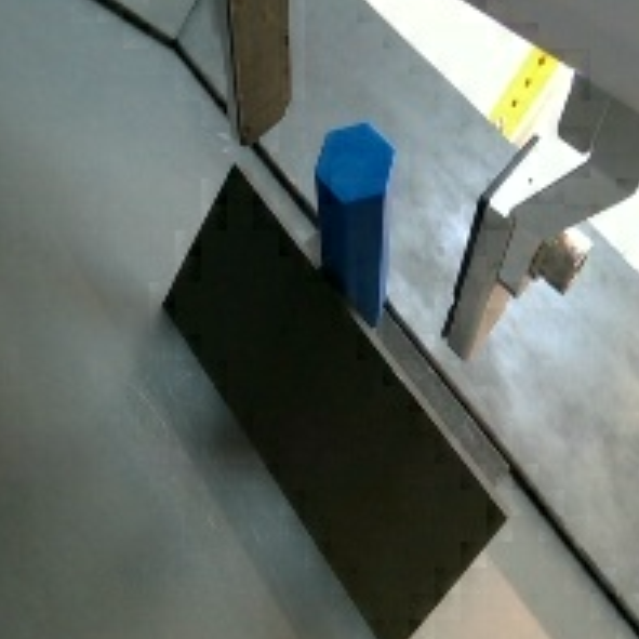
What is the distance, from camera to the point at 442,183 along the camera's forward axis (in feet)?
1.462

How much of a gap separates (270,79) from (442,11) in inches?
18.97

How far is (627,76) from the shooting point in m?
0.064

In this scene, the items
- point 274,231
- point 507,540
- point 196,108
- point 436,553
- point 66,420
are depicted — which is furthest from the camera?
point 196,108

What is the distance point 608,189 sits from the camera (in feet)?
0.284

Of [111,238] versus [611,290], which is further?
[611,290]

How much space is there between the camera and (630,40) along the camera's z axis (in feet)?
0.205

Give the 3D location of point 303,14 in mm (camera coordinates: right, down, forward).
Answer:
(-16, -232, 510)

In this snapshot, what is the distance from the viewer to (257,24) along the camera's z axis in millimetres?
141

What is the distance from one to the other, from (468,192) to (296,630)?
37.0 cm

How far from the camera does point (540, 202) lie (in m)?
0.094

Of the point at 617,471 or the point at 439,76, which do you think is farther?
the point at 439,76

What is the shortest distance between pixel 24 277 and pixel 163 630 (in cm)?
8.8

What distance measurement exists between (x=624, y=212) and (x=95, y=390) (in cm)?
52.7

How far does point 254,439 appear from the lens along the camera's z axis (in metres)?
0.171

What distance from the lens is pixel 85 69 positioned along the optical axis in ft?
0.942

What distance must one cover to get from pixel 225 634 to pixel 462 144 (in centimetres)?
41.9

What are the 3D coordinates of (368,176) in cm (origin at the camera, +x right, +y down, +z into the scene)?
(1.3, -2.9, 13.5)

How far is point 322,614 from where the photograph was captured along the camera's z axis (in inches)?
5.63

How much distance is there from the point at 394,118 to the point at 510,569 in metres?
0.319

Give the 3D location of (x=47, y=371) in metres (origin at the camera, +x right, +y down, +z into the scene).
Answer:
(-0.070, 0.010, 0.130)

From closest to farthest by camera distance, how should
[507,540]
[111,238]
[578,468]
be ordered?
[111,238]
[507,540]
[578,468]
